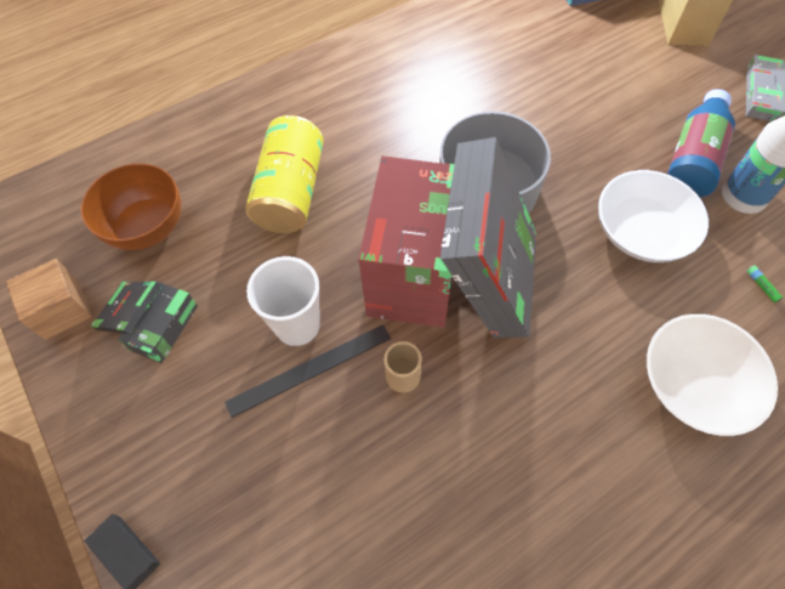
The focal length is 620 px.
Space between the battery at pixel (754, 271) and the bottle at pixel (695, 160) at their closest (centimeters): 9
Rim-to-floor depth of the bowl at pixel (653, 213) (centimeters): 3
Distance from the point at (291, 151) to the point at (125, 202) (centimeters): 21
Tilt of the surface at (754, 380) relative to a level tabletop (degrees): 47
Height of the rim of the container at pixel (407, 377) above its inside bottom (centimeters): 4
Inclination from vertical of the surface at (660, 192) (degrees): 42
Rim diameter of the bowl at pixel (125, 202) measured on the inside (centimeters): 10
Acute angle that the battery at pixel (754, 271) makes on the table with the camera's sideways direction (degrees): 64
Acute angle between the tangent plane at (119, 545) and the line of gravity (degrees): 90
